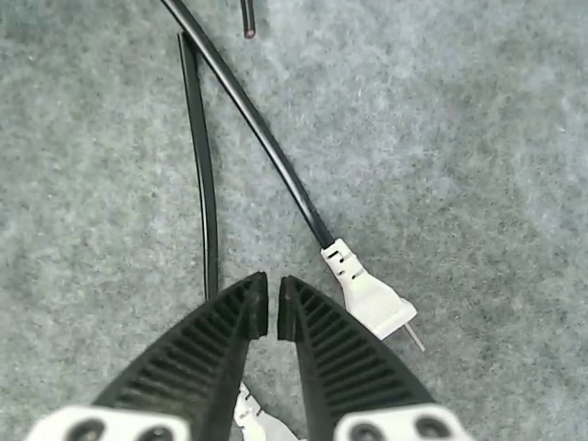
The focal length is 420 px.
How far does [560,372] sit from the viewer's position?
0.177 meters

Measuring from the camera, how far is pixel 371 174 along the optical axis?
0.159m

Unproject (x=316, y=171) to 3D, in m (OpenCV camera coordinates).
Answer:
(0.010, -0.017, 0.156)

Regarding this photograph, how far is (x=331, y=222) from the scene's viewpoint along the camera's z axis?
159 millimetres

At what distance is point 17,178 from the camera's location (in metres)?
0.146

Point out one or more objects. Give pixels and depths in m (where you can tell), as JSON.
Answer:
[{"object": "black cable", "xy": [261, 136]}, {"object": "white two-prong plug", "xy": [373, 297], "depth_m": 0.154}]

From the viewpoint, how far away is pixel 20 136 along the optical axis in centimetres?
14.5

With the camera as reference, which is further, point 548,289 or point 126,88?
point 548,289

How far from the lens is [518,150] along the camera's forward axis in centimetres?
16.5

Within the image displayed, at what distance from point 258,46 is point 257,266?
0.264 ft

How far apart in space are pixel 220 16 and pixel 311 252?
0.299ft

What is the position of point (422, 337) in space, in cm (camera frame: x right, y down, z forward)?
(5.3, 4.9, 16.9)

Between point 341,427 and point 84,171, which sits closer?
point 341,427

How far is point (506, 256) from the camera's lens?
169 millimetres

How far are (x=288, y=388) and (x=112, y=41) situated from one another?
0.469 ft

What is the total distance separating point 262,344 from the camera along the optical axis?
162mm

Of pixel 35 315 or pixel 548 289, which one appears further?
pixel 548 289

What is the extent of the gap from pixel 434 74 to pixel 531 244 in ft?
0.259
